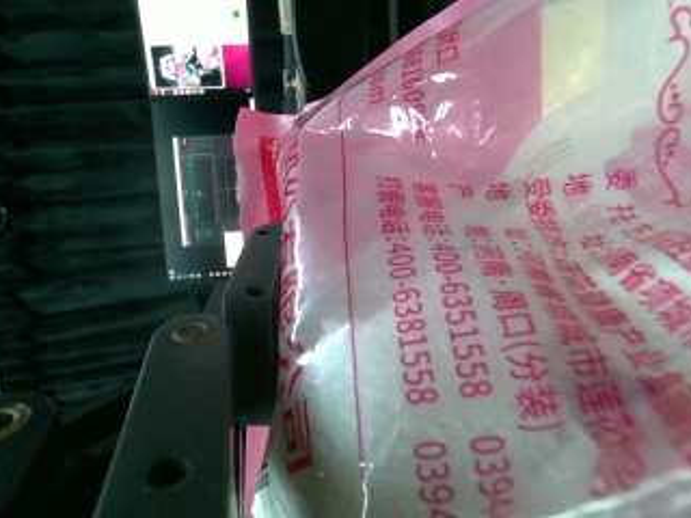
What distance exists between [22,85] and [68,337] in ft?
3.529

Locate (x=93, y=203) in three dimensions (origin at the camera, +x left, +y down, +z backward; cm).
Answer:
(106.8, -23.4, -195.2)

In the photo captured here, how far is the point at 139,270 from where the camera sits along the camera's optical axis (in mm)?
1991

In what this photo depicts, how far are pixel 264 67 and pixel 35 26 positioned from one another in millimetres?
1008

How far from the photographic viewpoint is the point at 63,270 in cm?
198.2

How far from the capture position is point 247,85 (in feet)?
5.437

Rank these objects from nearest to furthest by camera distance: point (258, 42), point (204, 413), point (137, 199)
point (204, 413) < point (258, 42) < point (137, 199)

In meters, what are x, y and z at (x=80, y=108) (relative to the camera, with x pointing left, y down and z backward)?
(1.095, -0.622, -1.899)

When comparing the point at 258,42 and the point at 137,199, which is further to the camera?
the point at 137,199

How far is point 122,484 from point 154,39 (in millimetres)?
1855

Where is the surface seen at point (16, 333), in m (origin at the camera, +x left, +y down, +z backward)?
(1.449, 0.328, -2.007)

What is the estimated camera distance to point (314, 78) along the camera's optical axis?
1.088m

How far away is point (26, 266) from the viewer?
1973mm

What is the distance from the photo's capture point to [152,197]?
196.6 centimetres

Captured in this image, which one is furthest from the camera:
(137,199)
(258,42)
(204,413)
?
(137,199)

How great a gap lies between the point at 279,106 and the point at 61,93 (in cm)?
96.5

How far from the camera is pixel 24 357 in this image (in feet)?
6.634

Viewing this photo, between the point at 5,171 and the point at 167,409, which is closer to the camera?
the point at 167,409

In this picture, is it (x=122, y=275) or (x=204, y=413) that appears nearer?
(x=204, y=413)

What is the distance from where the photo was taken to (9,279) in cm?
197.7

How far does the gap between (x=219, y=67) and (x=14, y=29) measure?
93.7 cm

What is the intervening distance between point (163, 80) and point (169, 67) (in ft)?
0.166

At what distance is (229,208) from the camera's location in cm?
175.6
